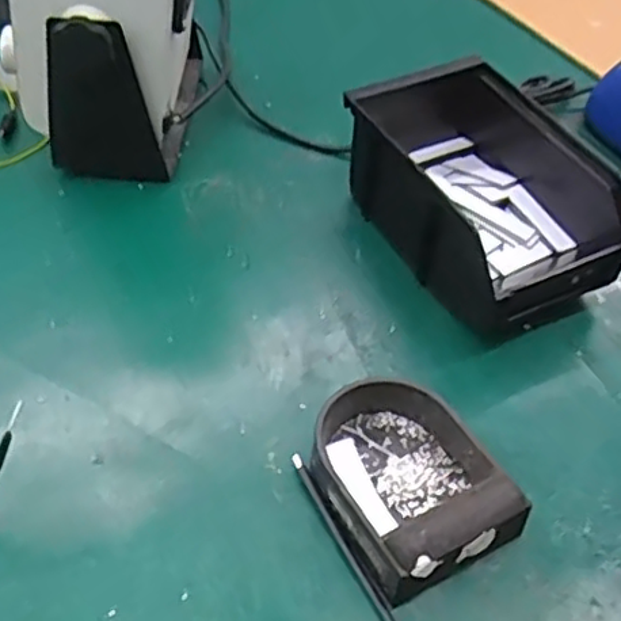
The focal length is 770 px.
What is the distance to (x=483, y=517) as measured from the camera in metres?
0.35

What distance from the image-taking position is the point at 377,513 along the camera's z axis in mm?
378

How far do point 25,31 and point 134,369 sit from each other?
215 millimetres

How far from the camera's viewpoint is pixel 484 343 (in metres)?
0.46

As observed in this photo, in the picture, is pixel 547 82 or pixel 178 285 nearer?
pixel 178 285

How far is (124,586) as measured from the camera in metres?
0.35

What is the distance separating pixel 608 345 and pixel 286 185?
0.762ft

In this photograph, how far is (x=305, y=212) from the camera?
0.52 meters

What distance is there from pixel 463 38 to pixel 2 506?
1.695 ft

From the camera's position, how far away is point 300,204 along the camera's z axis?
526 millimetres

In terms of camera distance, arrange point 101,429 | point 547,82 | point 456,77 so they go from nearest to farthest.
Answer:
point 101,429 → point 456,77 → point 547,82

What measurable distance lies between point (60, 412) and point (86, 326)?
0.203ft

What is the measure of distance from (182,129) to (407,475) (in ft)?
1.04

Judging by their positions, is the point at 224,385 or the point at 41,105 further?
the point at 41,105

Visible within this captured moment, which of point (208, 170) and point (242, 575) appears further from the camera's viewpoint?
point (208, 170)

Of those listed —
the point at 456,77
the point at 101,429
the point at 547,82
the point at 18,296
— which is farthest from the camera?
the point at 547,82

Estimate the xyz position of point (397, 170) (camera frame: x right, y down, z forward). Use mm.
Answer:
(51, -82, 461)

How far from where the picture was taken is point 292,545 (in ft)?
1.21

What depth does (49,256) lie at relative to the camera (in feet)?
1.59

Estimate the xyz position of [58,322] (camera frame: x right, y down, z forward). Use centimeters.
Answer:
(-15.0, 0.7, 45.4)

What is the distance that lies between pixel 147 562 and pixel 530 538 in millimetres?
187

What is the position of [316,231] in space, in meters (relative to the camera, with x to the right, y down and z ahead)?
(0.004, -0.052, 0.510)

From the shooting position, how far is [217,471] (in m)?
0.39
